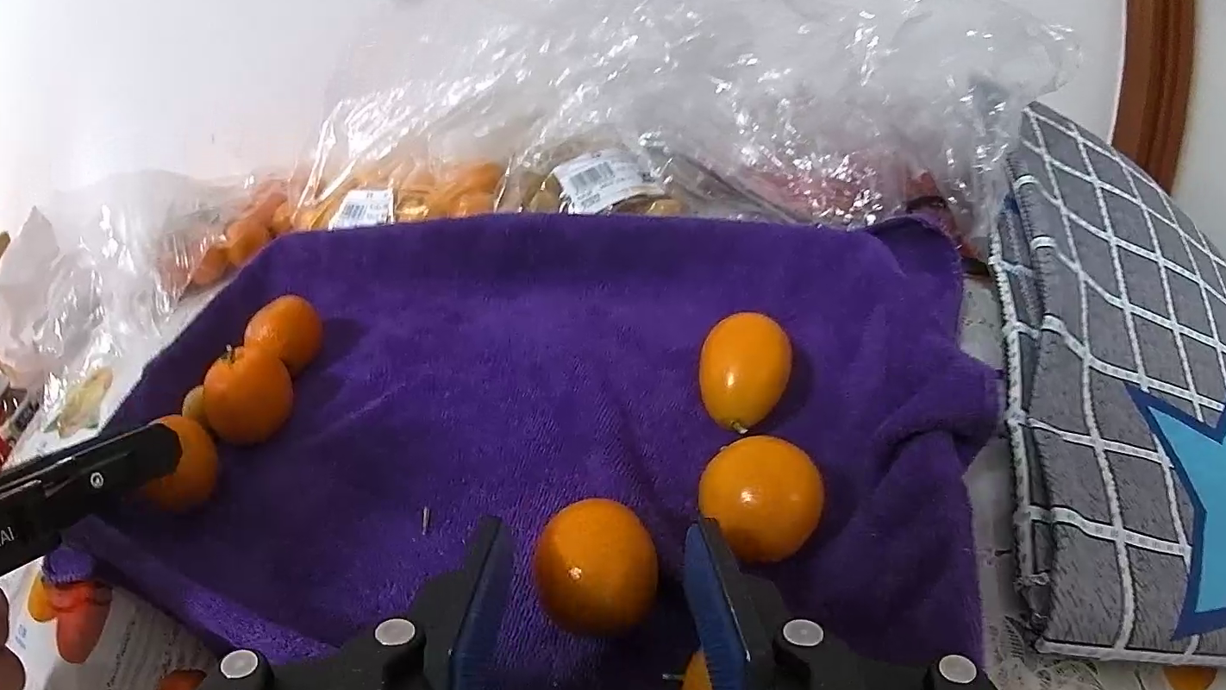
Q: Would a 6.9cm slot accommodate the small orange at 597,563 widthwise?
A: yes
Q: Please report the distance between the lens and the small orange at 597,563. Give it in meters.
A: The camera is 0.118m from the small orange at 597,563.
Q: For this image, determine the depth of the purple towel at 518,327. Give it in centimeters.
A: 23.0cm.
